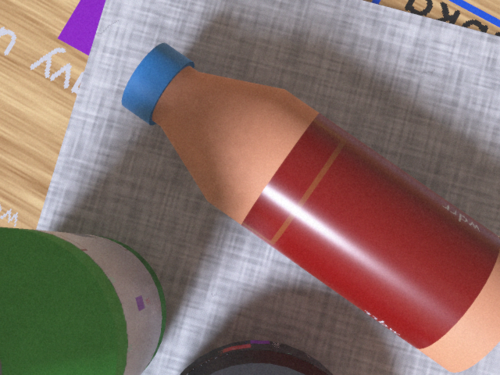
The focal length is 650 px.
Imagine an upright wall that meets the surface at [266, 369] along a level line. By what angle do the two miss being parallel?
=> 90 degrees
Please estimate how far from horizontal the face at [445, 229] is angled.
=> 29 degrees
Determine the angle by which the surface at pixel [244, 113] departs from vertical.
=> 63 degrees
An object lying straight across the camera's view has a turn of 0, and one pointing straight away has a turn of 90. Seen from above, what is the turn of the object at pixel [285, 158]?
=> 35 degrees
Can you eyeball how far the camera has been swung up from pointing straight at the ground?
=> 5 degrees
